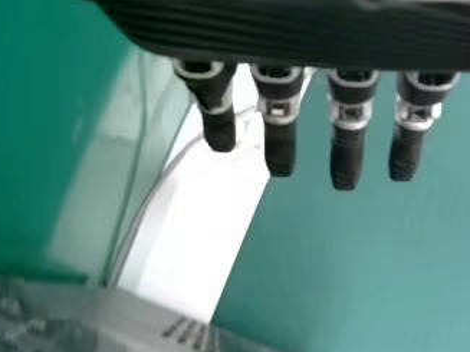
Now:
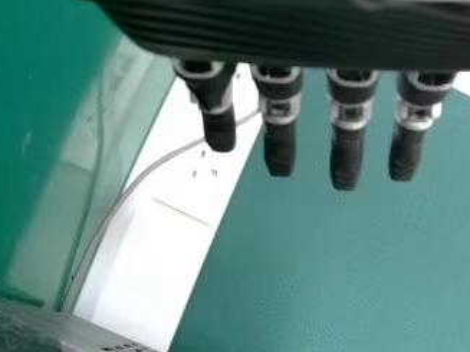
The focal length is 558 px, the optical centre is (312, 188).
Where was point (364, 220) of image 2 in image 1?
[408, 192]
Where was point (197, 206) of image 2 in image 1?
[240, 177]
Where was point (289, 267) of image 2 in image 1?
[333, 240]
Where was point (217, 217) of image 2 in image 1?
[261, 189]
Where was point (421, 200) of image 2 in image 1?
[466, 173]
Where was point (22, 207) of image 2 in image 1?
[71, 190]
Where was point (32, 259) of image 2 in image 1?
[79, 240]
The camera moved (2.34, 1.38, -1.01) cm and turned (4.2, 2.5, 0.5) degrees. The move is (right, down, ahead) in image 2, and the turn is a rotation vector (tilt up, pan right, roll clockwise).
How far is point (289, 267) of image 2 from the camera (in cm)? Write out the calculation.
In image 1: (333, 240)
Lens distortion: small
Corrected for the turn = (333, 240) rotated by (-4.2, -2.5, -0.5) degrees = (309, 281)
Shift in x = 309 - 289 = 20 px
Pixels from centre = 309 - 312 = -3 px
Depth = (focal length * move right - pixels from centre * move ahead) / shift = (558 * 2.34 - (-3) * (-1.01)) / 20 = (1305.72 - 3.03) / 20 = 1302.69 / 20 = 65.1 cm
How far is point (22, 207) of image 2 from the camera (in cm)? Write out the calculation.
In image 1: (71, 190)
Lens distortion: too large to triangulate
Depth ≈ 32.8 cm
